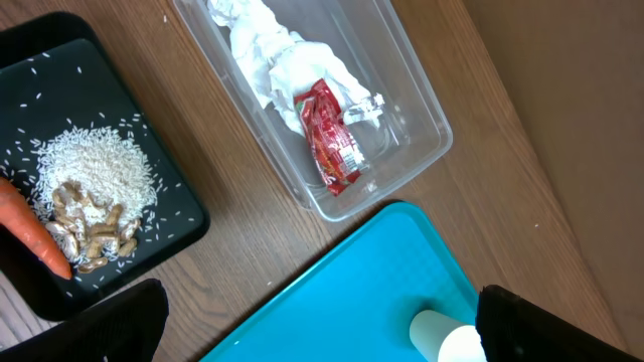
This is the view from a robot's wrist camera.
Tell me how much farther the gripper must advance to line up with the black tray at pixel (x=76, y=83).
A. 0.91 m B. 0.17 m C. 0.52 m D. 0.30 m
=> D.
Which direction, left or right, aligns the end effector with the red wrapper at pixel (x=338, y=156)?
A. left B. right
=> B.
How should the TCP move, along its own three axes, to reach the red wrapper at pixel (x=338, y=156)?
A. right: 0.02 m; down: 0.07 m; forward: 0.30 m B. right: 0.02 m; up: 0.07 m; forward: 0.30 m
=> A.
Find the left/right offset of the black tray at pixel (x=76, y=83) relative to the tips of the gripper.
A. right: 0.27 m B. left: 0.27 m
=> B.
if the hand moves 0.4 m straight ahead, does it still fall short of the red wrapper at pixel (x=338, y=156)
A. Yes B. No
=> B.
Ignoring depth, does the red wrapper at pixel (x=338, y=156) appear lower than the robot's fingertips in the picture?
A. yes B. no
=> B.
